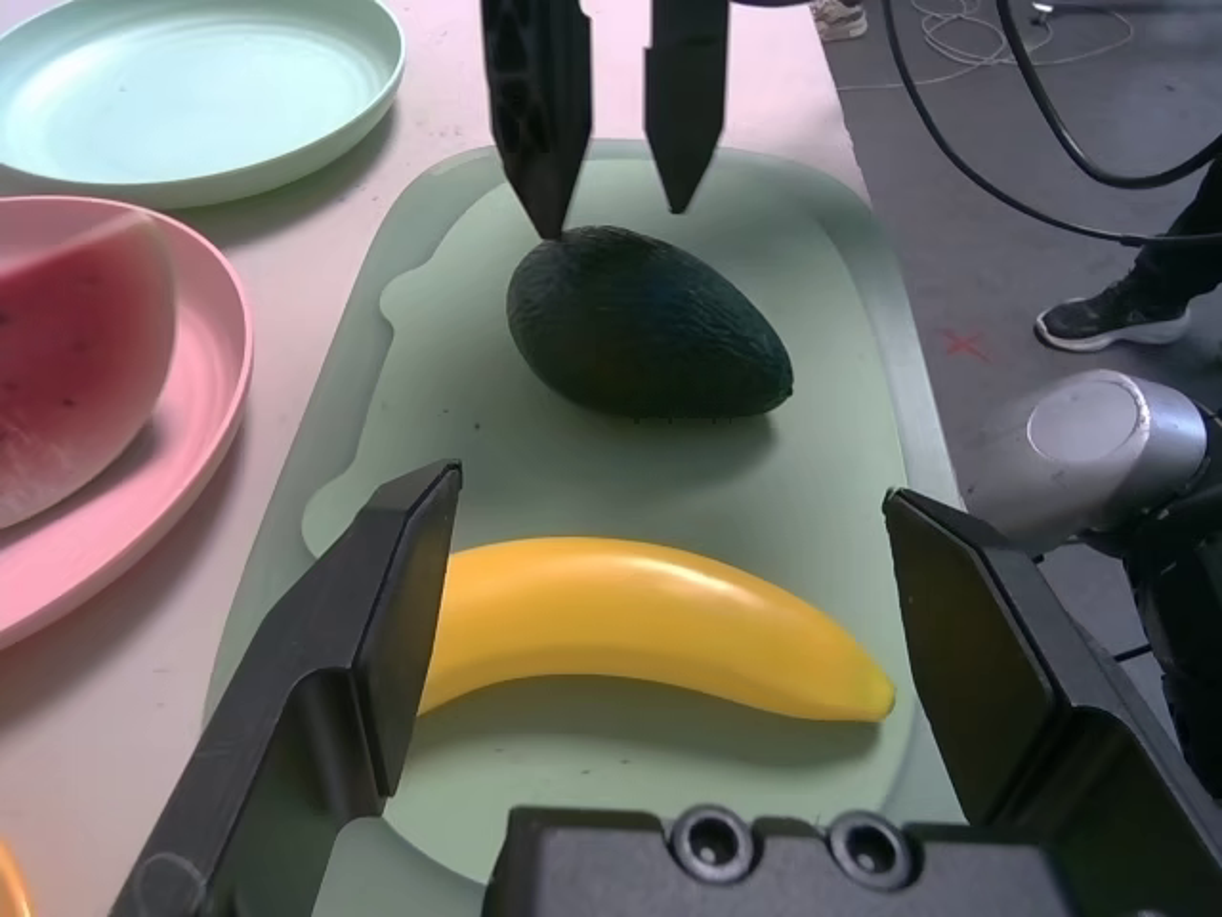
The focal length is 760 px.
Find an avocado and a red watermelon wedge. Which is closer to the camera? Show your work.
Avocado: at (625, 323), depth ≈ 22.0 cm
Red watermelon wedge: at (86, 306), depth ≈ 20.0 cm
Comparison: 20.0 < 22.0
Closer to the camera: red watermelon wedge
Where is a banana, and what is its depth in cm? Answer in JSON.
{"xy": [537, 606], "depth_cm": 17.3}
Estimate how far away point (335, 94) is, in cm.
37.4
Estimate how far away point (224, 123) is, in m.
0.356
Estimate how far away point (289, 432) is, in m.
0.249
